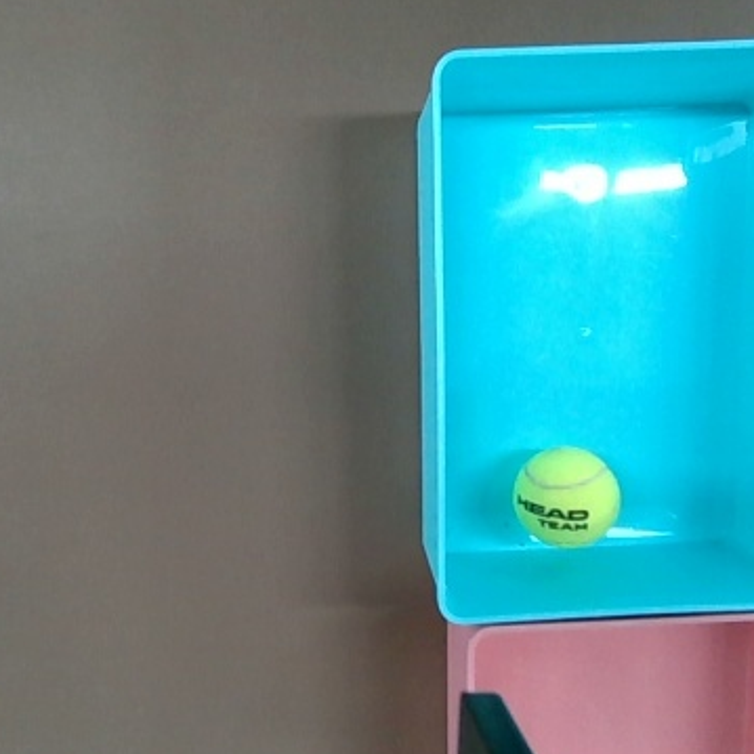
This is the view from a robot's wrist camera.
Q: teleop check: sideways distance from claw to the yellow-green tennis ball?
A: My estimate is 7.7 inches to the right.
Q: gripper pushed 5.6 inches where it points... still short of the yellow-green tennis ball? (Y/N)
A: Y
